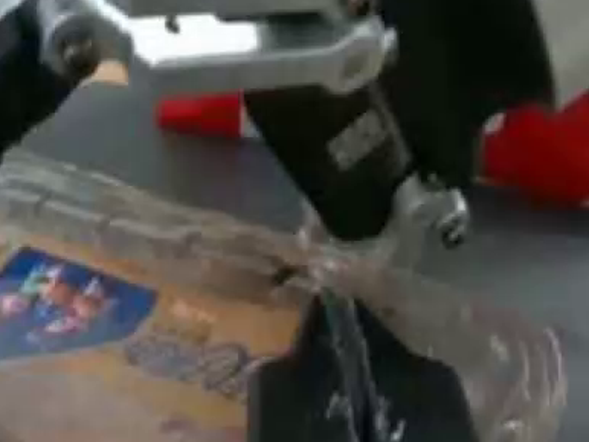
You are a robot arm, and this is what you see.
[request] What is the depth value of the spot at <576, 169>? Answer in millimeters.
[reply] 307 millimeters
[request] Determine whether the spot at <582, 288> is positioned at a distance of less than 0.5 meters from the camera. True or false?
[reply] true
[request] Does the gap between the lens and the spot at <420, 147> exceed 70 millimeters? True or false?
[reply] true
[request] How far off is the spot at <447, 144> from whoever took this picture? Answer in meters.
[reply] 0.14 meters
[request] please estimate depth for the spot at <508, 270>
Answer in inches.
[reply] 11 inches
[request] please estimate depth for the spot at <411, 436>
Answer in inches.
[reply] 4 inches
